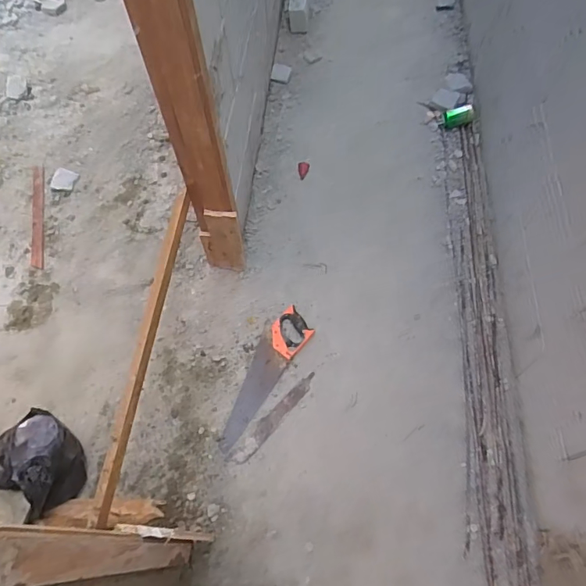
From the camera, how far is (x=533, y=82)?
1278 millimetres

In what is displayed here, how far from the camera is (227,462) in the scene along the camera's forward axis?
3.989 ft

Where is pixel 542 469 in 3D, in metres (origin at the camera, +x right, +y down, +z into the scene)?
(0.576, 0.406, 1.068)

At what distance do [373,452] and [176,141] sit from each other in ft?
2.94

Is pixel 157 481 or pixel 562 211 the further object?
pixel 157 481

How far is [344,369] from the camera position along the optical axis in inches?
51.43

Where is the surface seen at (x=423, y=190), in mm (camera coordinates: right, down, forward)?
(463, -363, 1638)

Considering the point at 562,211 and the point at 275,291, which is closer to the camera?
the point at 562,211

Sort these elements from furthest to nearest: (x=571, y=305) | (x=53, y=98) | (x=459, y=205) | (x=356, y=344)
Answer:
(x=53, y=98), (x=459, y=205), (x=356, y=344), (x=571, y=305)

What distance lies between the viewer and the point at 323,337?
4.455 ft

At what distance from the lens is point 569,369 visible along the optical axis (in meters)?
0.99

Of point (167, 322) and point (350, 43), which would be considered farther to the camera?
point (350, 43)

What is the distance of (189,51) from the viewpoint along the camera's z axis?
2.845ft

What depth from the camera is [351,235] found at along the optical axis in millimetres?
1579

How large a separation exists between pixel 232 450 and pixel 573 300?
0.89 metres

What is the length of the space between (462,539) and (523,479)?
21.5 cm

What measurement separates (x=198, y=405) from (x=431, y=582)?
710mm

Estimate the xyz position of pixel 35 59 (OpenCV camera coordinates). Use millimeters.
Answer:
(-1147, -1039, 2063)

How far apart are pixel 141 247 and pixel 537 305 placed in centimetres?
120.0

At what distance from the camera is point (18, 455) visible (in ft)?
3.64

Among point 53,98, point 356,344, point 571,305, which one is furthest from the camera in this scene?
point 53,98

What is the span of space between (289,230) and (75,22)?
5.311ft

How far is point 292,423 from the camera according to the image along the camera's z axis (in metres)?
1.24
